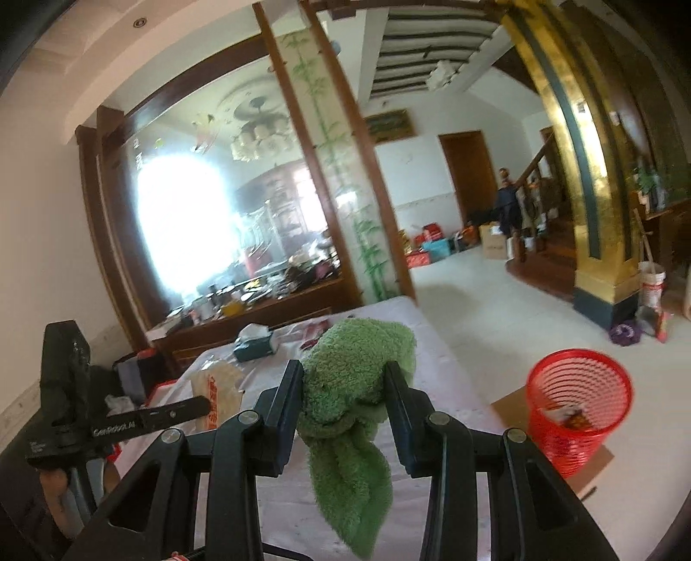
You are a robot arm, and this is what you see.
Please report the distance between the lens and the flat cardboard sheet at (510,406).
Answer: 1.6 ft
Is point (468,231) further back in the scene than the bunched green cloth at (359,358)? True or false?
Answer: true
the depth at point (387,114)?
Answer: 12.7 ft
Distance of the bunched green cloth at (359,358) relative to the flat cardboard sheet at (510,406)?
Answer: 1.9 ft
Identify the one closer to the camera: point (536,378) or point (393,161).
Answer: point (536,378)
